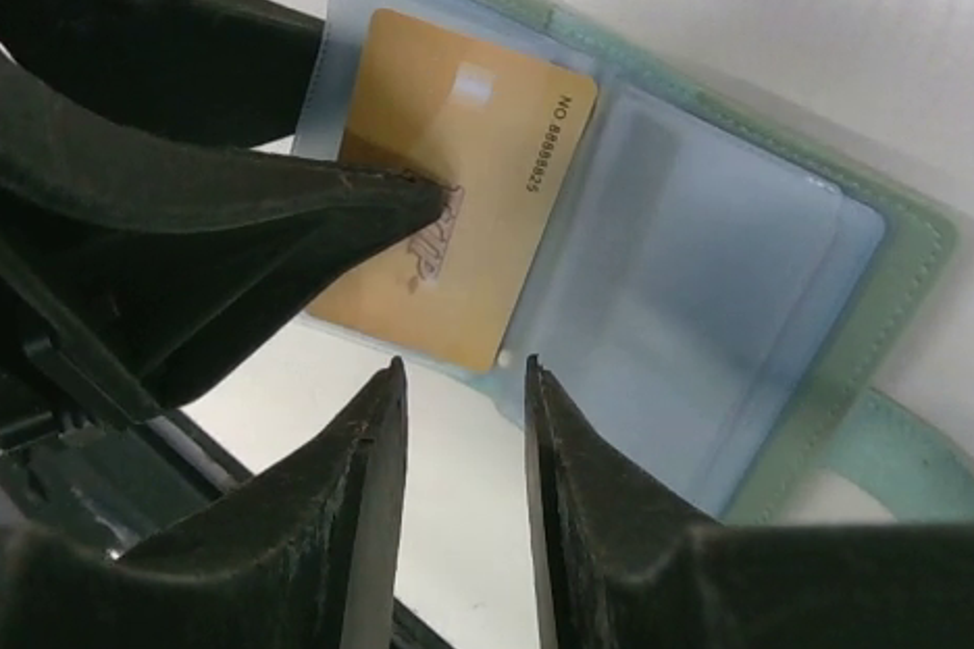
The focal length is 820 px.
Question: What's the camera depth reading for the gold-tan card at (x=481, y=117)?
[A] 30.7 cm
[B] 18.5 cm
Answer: [B] 18.5 cm

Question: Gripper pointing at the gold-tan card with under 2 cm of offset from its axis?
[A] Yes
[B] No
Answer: [A] Yes

